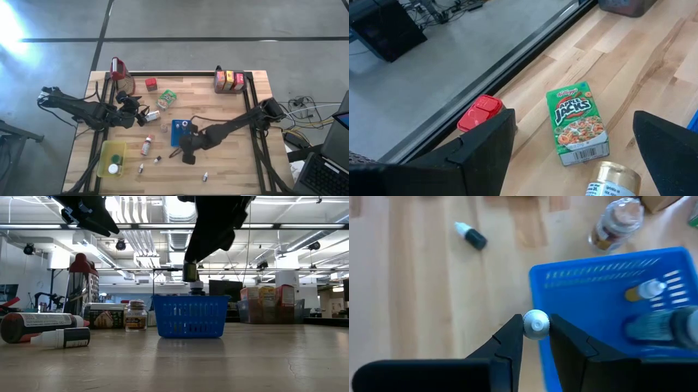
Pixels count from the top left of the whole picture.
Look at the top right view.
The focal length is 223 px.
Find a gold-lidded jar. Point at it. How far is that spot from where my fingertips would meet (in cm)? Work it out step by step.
Where the fingertips would meet: pixel (575, 118), depth ≈ 11.0 cm
Gold-lidded jar: pixel (612, 184), depth ≈ 25.3 cm
Ahead = object depth − fingertip depth = 25.3 − 11.0 = 14.3 cm
Right of the fingertips ≈ 5.6 cm
Down from the fingertips ≈ 10.1 cm
Distance = √(ahead² + right² + down²) = √(14.3² + 5.6² + 10.1²) = 18.4 cm
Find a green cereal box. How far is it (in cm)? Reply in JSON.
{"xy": [577, 122], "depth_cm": 33.6}
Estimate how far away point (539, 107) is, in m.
0.428
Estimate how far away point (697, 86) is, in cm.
37.9
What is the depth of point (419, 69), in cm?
235.2
